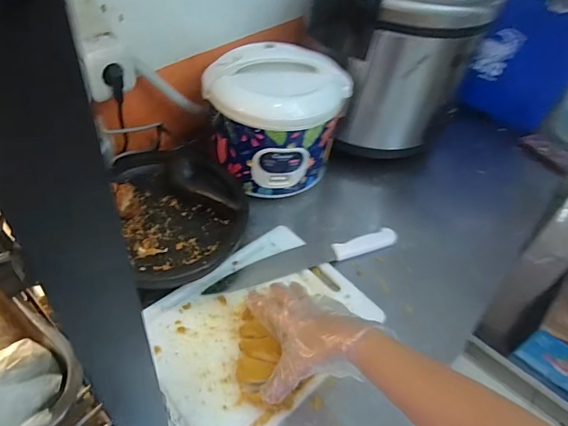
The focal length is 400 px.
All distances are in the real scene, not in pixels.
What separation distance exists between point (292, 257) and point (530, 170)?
0.69 m

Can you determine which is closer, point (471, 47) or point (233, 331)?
point (233, 331)

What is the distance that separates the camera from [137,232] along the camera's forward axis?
65.3 centimetres

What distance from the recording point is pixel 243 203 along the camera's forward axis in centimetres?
69.2

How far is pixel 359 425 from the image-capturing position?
54.1cm

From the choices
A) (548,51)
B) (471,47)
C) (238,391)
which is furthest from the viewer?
(548,51)

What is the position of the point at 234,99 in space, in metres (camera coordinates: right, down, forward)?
(-0.089, -0.201, 0.694)

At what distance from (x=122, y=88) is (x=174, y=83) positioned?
0.583 feet

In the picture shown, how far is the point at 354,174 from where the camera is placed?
948mm

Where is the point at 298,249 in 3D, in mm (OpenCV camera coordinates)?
(25, 64, 718)

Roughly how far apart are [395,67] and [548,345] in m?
1.02

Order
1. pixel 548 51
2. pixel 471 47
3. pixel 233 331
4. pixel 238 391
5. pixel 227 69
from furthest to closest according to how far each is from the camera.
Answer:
pixel 548 51
pixel 471 47
pixel 227 69
pixel 233 331
pixel 238 391

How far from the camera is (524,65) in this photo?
0.97 metres

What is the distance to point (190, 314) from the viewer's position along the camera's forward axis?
0.60 metres

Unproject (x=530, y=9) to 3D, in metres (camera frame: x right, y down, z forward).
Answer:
(0.534, -0.443, 0.879)

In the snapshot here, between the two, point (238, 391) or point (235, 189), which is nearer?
point (238, 391)

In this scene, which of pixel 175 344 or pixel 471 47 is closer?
pixel 175 344

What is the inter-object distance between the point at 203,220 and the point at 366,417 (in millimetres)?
385

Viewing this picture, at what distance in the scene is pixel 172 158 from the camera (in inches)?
28.44

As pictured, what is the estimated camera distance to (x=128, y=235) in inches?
25.41

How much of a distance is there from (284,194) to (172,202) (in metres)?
0.22

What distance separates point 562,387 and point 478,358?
231 millimetres

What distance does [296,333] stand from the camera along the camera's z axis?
483mm
